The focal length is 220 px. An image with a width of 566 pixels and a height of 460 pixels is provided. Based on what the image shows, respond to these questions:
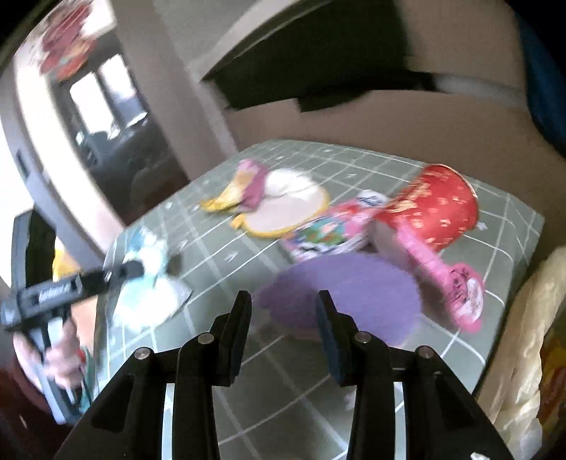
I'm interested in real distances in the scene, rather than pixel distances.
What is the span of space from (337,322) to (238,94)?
672 mm

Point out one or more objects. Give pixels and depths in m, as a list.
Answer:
- purple trash [339,293]: 0.127 m

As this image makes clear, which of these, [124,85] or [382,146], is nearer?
[382,146]

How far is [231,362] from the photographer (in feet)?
0.226

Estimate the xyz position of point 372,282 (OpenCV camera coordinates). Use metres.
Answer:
(0.057, 0.026, 0.127)

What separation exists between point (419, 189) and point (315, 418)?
172mm

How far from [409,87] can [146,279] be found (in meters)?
0.390

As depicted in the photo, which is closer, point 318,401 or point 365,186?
point 318,401

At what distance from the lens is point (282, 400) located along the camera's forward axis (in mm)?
115

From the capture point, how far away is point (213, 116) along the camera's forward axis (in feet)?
2.433

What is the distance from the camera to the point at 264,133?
1.977 ft

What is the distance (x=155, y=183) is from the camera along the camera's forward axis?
1.403 m

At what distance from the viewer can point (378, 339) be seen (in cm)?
7.4

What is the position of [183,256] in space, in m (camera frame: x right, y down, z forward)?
(-0.128, 0.020, 0.269)

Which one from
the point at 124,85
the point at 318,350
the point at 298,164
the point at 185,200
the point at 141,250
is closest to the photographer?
the point at 318,350

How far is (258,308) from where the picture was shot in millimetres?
174

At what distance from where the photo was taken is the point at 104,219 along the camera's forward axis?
1539 millimetres

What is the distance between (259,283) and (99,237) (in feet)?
7.160
